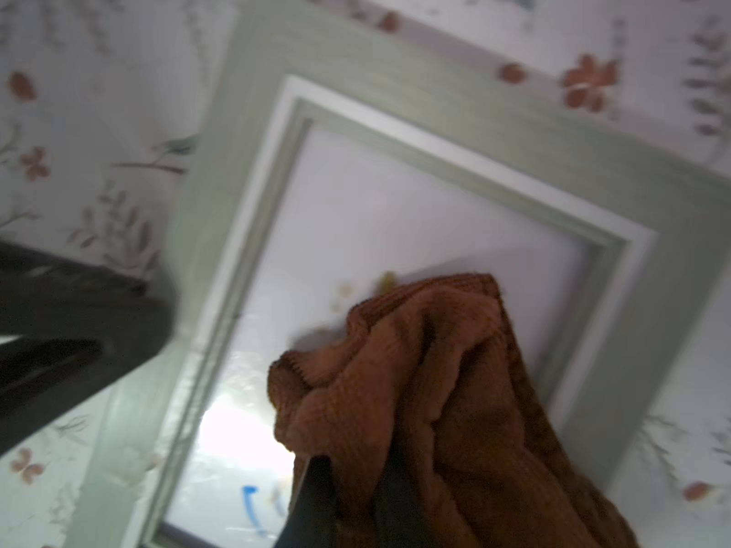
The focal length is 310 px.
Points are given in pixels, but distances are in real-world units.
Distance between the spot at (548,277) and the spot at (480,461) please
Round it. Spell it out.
Six centimetres.

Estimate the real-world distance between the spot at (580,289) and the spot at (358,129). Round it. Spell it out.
Nine centimetres.

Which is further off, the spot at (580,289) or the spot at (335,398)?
The spot at (580,289).

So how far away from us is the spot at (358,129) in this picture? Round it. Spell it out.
Nine centimetres.

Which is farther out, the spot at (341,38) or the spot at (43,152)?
The spot at (43,152).

